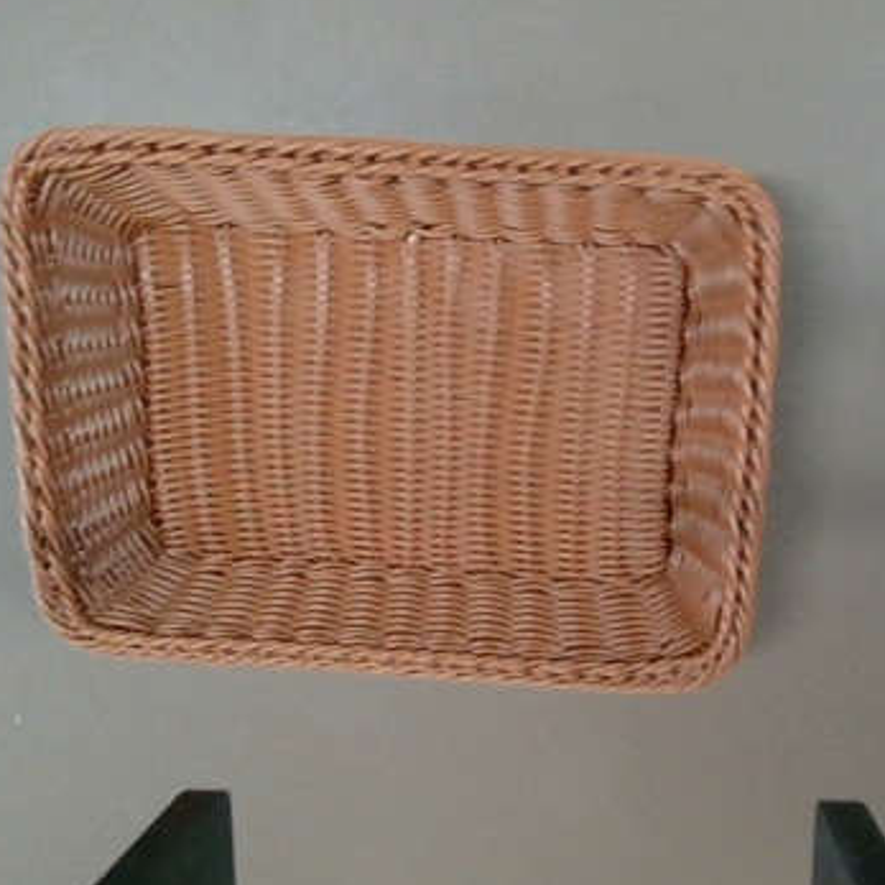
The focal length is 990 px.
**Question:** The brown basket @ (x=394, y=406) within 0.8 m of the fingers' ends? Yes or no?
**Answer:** Yes.

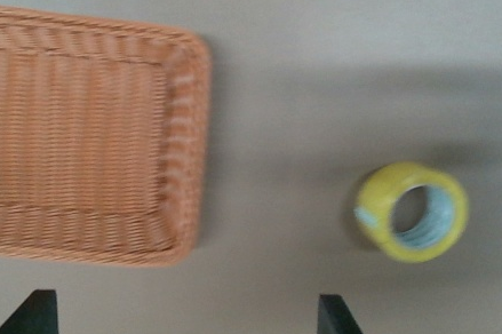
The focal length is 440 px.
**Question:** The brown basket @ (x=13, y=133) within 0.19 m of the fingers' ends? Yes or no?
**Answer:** No.

